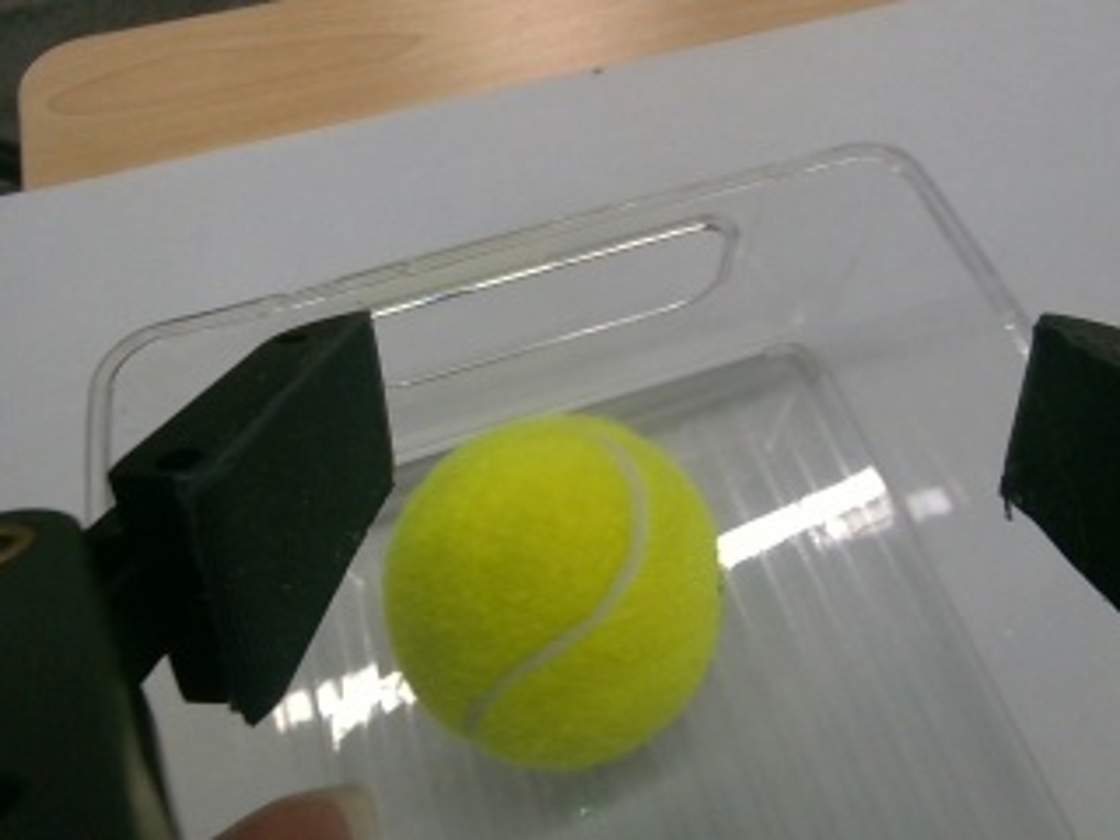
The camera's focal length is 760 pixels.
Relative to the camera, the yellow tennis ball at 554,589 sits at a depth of 12.2 cm.
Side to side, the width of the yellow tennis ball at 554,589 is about 5.9 cm.
